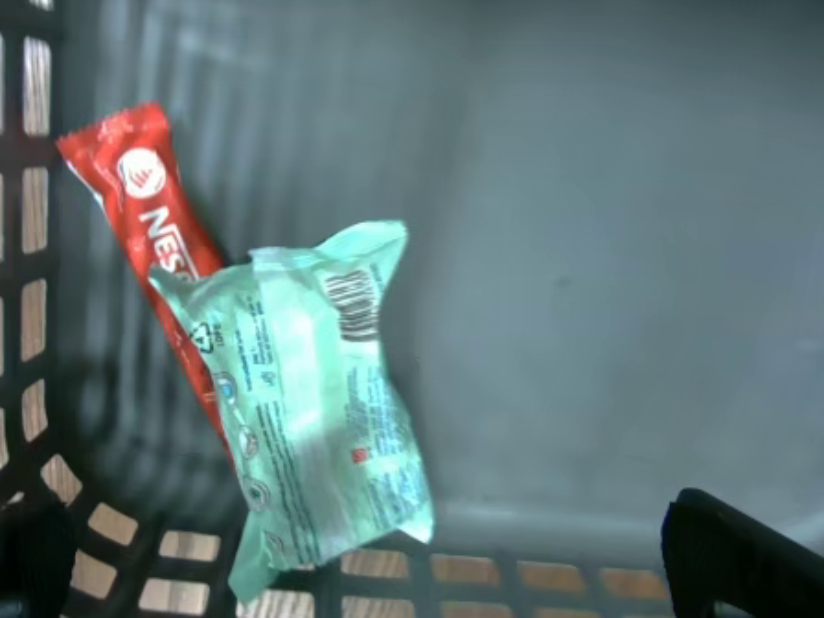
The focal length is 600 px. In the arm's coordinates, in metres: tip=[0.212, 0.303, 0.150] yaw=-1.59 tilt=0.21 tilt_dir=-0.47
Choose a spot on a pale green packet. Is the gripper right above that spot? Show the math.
Pale green packet: at (278, 319)
Spot straight below the gripper: (340, 342)
Offset right in the picture ~ -0.019 m
Offset up in the picture ~ 0.009 m
Picture right, in the arm's axes = (cos(yaw), sin(yaw)) = (cos(-1.59), sin(-1.59)) = (-0.019, -1.000)
Picture up, in the arm's axes = (-sin(yaw), cos(yaw)) = (1.000, -0.019)
Move = offset right * picture right + offset up * picture up = -0.019 * (-0.019, -1.000) + 0.009 * (1.000, -0.019) = (0.009, 0.019) m
Target = tip + move = (0.212, 0.303) + (0.009, 0.019) = (0.221, 0.322) m
Length of the move = sqrt(0.009**2 + 0.019**2) = 0.021 m
Lined up (within 0.02 m)? 0.021 >= 0.02, so no
